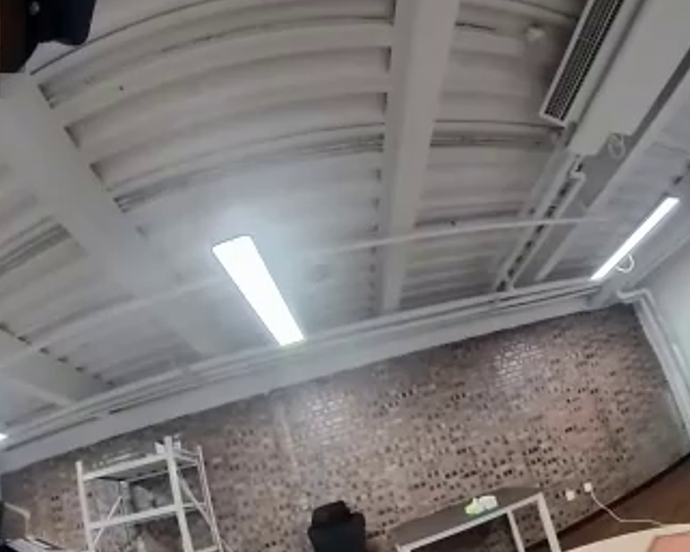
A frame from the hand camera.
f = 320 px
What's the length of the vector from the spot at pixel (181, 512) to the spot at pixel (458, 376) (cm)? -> Close to 270.4 centimeters.
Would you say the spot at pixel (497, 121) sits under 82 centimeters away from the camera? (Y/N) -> N
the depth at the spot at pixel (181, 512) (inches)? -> Depth: 72.4 inches.
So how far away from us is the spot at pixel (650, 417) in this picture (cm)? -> About 252.3 centimeters from the camera.
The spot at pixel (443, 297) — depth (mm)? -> 3543 millimeters or so.
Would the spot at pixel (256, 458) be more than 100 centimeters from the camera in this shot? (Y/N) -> Y
